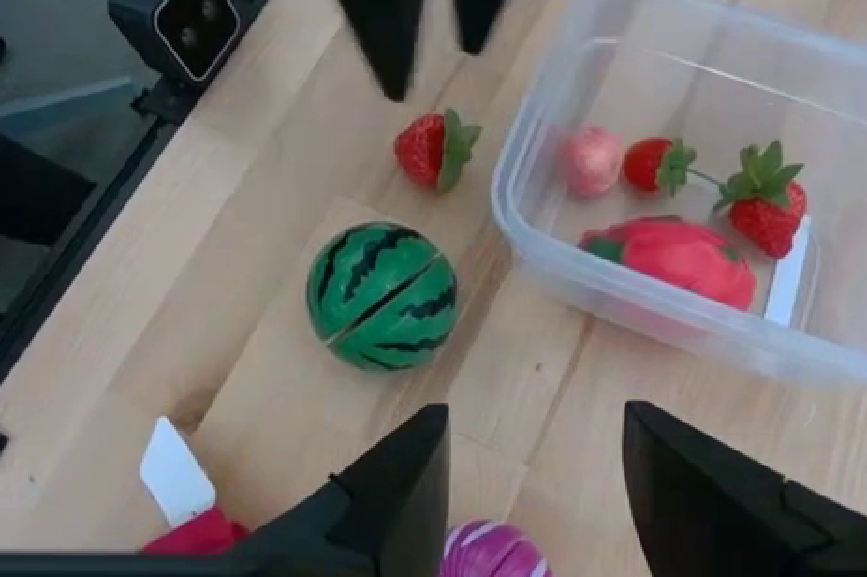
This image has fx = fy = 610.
Q: For alignment with the tupperware at (755, 192), how should the TCP move sideways and vertically in the tool frame?
A: 4.5 in to the right and 0.6 in up, roughly.
Q: Where does the small white tag at (176, 473) sit laterally compared with the fingertips?
A: For the small white tag at (176, 473): 5.3 in to the left.
Q: What's the along-axis gap between the gripper tips and the small white tag at (176, 473)?
A: Still 4.5 in.
Q: Tell me the distance from the viewpoint to the tupperware at (755, 192).
A: The tupperware at (755, 192) sits about 10.7 in away.
Q: What vertical correction in the tool frame aligns the tool tip with the small white tag at (176, 473)?
A: Estimate: 3.5 in down.
